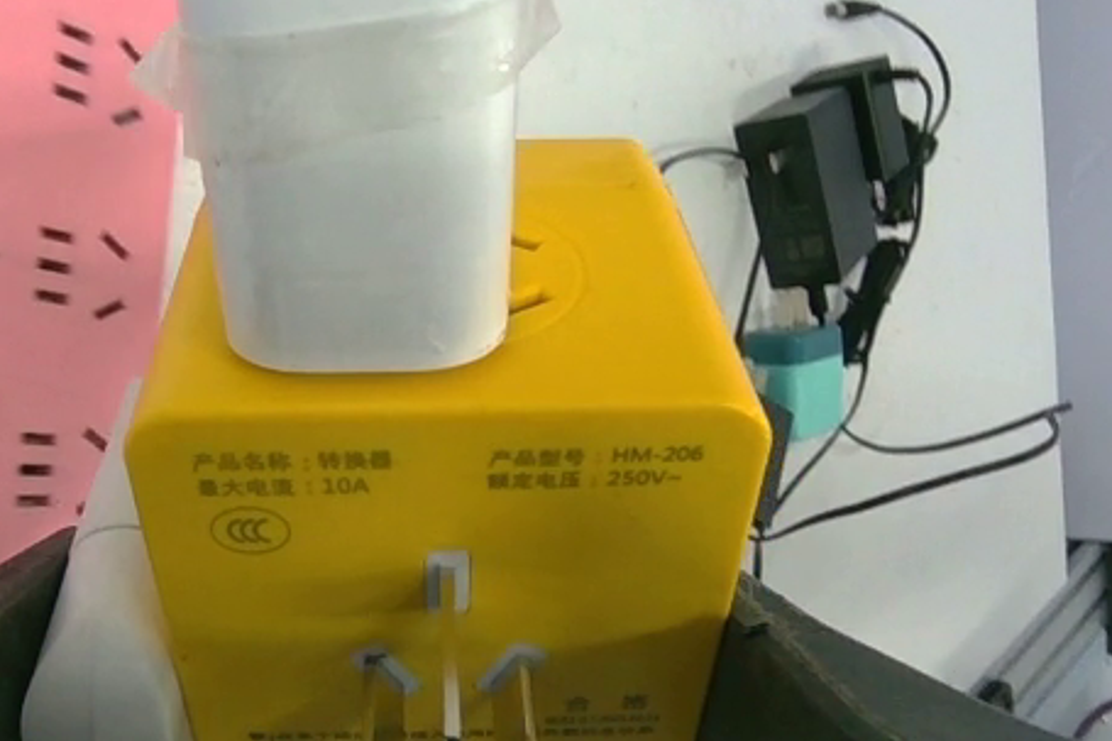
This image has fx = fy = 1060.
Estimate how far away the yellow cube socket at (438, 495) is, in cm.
9.8
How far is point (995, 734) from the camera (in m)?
0.081
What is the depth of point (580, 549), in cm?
10.1
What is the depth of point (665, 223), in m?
0.119
